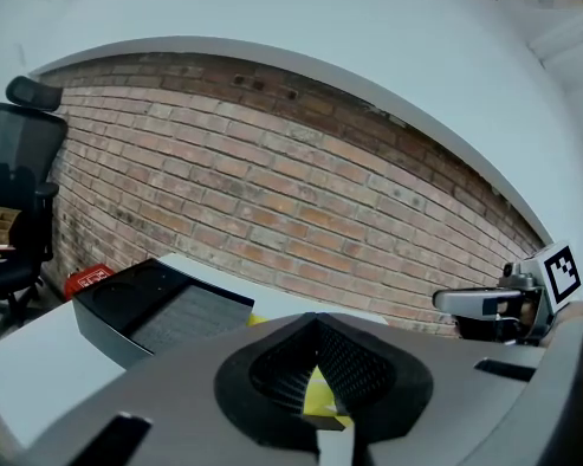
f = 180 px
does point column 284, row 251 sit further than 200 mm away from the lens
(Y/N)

Y

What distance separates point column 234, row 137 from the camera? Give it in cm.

The depth is 52.4 cm.

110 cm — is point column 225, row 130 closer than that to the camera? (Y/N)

Y

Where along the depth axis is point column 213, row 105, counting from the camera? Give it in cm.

The depth is 50.6 cm.

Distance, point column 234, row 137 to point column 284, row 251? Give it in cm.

The distance is about 39.9 cm.

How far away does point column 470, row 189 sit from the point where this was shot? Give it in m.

I'd say 0.518 m.

